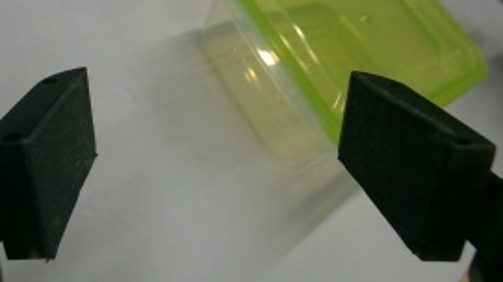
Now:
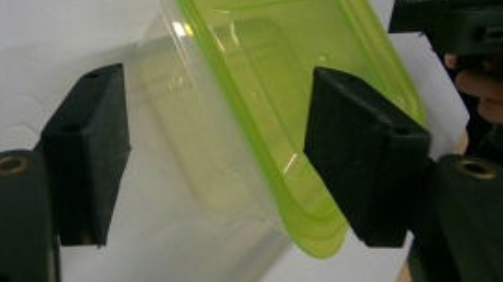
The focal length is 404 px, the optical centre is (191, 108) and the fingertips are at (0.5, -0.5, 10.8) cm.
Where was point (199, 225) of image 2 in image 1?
[267, 167]
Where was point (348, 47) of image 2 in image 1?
[395, 14]
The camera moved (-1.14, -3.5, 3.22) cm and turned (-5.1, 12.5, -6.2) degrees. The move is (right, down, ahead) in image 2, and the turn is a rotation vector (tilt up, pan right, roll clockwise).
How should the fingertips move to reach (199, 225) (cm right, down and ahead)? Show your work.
Match in image 1: (267, 167)
Lens distortion: small
Corrected for the turn = (267, 167) rotated by (5.1, -12.5, 6.2) degrees = (173, 133)
Disparity in y = 133 - 225 = -92 px
Pixels from centre = 133 - 108 = 25 px
Depth = (focal length × move down - pixels from centre × move ahead) / disparity = (404 × (-3.5) - 25 × 3.22) / (-92) = (-1414 - 80.5) / (-92) = -1494.5 / (-92) = 16.2 cm
Right of the camera = (x - centre x) × depth / focal length = (199 - 191) × 16.2 / 404 = 0.3 cm
Down from the camera = (y - centre y) × depth / focal length = (225 - 108) × 16.2 / 404 = 4.7 cm
From the fingertips = (right, down, depth) - fingertips = (0.3, 4.7, 16.2) - (0.5, -0.5, 10.8) = (-0.2, 5.2, 5.4) cm
Would closing now pinch that exact spot? no
